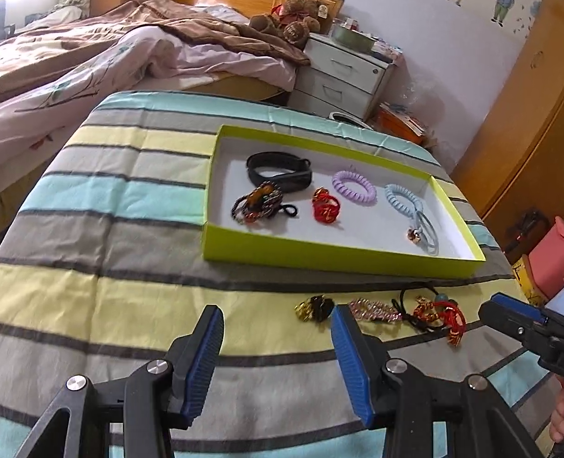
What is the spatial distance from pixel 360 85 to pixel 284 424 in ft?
4.31

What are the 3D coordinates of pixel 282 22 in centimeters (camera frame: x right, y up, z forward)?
(0.6, 106.6, 118.5)

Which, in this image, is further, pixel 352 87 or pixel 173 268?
pixel 352 87

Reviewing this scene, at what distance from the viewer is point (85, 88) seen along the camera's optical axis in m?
0.43

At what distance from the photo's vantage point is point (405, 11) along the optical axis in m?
1.17

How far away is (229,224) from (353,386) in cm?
16.4

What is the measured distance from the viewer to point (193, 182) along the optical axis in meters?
0.25

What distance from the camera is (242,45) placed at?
3.209 feet

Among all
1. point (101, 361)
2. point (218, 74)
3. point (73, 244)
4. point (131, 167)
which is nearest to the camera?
point (101, 361)

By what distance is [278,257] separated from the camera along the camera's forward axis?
7.73 inches

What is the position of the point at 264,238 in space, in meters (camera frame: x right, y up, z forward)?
(-0.011, -0.006, 0.180)

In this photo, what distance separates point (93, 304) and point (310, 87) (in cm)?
135.2

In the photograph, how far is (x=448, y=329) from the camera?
0.686 ft

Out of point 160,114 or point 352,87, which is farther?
point 352,87

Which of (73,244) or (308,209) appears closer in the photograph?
(73,244)

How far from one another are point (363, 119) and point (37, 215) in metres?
1.34

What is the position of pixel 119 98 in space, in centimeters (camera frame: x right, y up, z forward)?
(-22.9, 18.7, 32.4)

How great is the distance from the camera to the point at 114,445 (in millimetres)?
92

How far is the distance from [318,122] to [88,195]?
339 mm

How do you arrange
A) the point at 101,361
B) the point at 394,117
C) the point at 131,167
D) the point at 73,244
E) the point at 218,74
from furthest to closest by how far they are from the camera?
1. the point at 394,117
2. the point at 218,74
3. the point at 131,167
4. the point at 73,244
5. the point at 101,361

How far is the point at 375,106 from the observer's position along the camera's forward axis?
1296 mm

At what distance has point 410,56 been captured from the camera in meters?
1.30

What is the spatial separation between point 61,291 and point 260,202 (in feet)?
0.53
